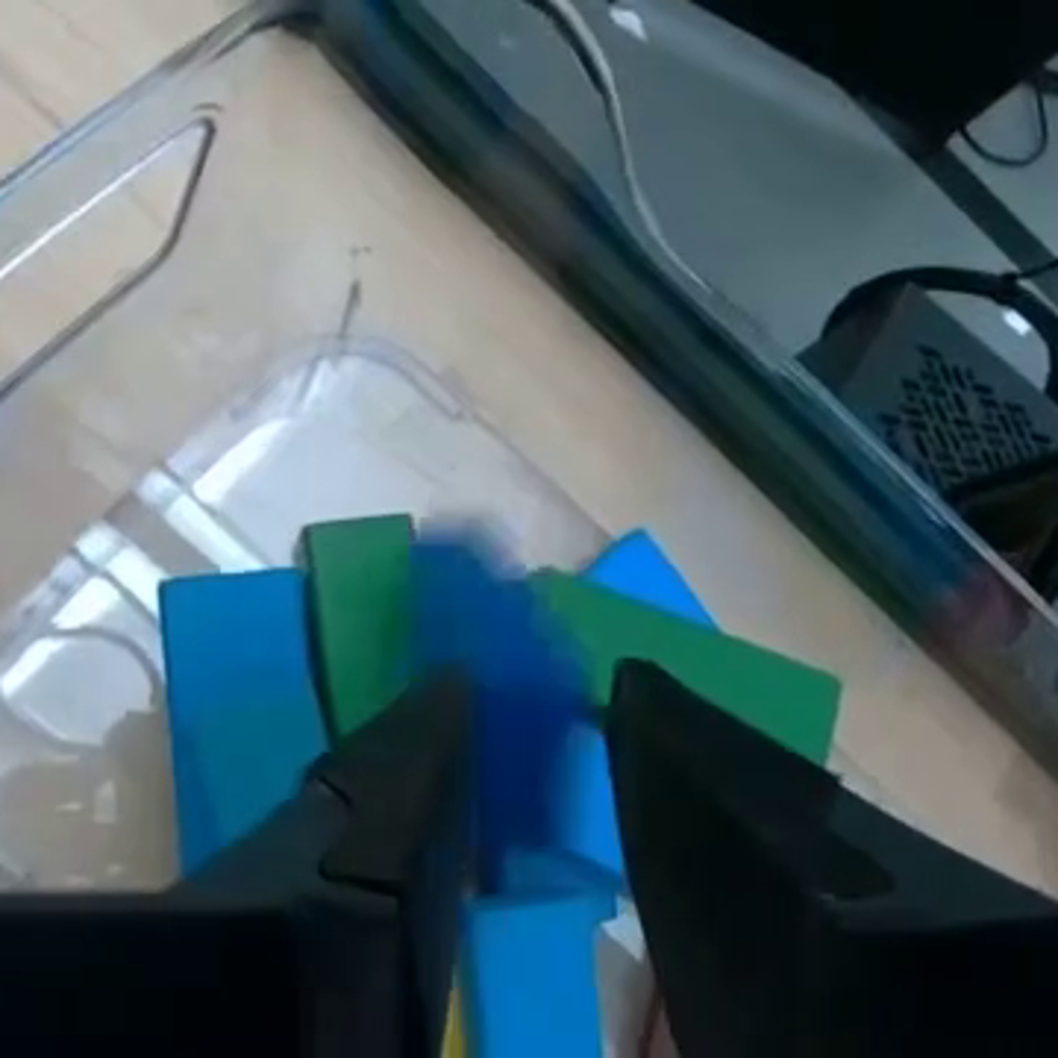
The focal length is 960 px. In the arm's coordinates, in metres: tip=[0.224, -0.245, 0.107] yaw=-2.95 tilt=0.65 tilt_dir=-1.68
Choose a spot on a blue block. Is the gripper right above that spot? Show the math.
Blue block: at (242, 703)
Going straight down, the gripper lands at: (403, 739)
Offset right in the image: about -0.037 m
Offset up in the image: about 0.006 m
Image right, in the arm's axes = (cos(yaw), sin(yaw)) = (cos(-2.95), sin(-2.95)) = (-0.982, -0.190)
Image up, in the arm's axes = (-sin(yaw), cos(yaw)) = (0.190, -0.982)
Move = offset right * image right + offset up * image up = -0.037 * (-0.982, -0.190) + 0.006 * (0.190, -0.982) = (0.037, 0.001) m
New position = tip + move = (0.224, -0.245) + (0.037, 0.001) = (0.261, -0.244) m
Distance to move = sqrt(0.037^2 + 0.001^2) = 0.037 m
Lined up (within 0.02 m)? 0.037 >= 0.02, so no
